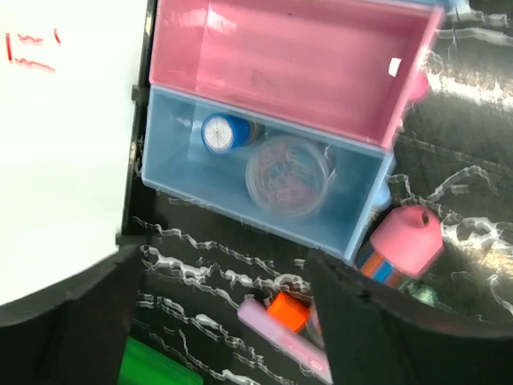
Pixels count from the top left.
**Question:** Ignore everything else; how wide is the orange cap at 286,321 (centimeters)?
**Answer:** 3.4

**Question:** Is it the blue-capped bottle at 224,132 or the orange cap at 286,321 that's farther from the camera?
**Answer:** orange cap

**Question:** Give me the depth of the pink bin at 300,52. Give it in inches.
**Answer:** 10.5

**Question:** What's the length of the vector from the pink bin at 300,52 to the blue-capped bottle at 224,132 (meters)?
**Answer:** 0.093

